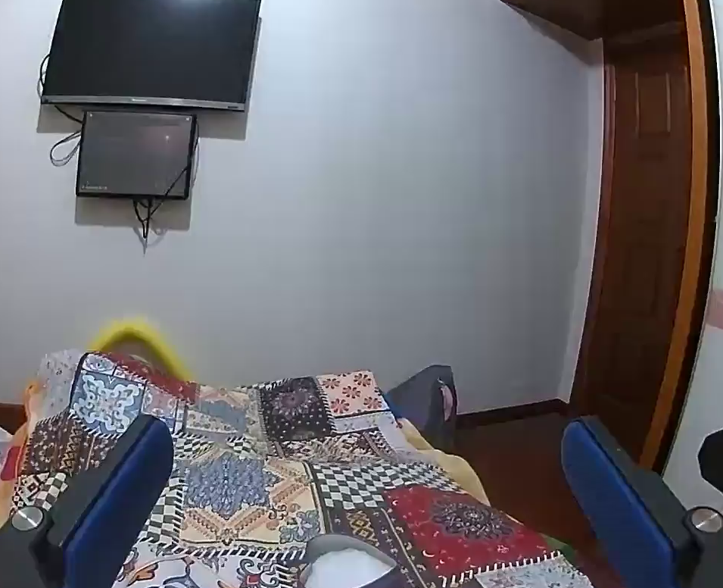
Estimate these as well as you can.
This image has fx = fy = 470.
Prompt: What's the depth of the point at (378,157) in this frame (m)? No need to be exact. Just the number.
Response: 1.7

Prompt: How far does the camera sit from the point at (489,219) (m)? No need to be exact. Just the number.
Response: 1.9

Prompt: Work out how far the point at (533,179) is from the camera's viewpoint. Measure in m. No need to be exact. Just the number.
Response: 2.0

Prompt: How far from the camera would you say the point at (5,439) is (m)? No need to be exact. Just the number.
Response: 0.7

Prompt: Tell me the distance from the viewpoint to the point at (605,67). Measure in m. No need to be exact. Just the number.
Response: 2.0

